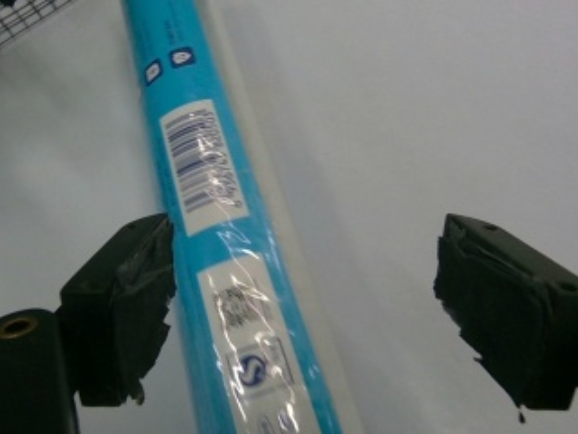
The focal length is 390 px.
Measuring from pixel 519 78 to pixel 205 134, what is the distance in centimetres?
18.9

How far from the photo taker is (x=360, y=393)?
181 mm

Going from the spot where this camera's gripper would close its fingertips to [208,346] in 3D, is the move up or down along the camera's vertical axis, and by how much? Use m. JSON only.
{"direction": "down", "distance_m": 0.041}

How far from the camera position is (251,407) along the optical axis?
0.13 m

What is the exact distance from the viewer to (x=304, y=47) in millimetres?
258

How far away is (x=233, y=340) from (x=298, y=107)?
0.500 ft

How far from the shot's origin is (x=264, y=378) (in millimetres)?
135

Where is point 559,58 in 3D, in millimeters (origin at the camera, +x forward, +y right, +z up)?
(239, 160, 94)

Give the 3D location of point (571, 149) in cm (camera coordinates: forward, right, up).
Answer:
(21.6, 15.2, 3.6)

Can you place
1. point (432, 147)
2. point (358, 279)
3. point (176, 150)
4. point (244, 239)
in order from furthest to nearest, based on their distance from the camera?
point (432, 147)
point (358, 279)
point (176, 150)
point (244, 239)

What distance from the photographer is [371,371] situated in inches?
7.25

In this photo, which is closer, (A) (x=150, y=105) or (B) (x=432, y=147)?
(A) (x=150, y=105)

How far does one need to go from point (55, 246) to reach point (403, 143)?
209 mm

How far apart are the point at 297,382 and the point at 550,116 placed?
0.20 metres

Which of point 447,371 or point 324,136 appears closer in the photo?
point 447,371

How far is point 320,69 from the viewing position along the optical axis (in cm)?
25.0

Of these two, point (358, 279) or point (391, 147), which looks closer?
point (358, 279)

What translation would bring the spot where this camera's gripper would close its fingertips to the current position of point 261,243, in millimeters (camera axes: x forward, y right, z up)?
(44, -15, -4)

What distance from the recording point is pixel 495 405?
0.17 metres

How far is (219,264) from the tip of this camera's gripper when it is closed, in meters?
0.05

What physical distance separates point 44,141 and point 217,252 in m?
0.17

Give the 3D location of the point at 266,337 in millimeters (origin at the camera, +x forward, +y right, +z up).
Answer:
(141, -8, -43)

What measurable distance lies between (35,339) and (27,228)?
203mm

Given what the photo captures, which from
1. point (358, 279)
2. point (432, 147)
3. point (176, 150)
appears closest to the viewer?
point (176, 150)

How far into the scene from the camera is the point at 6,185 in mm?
237

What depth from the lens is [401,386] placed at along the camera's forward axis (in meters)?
0.18

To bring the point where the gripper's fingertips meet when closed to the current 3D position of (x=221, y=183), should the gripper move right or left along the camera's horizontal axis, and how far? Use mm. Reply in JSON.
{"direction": "left", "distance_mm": 33}
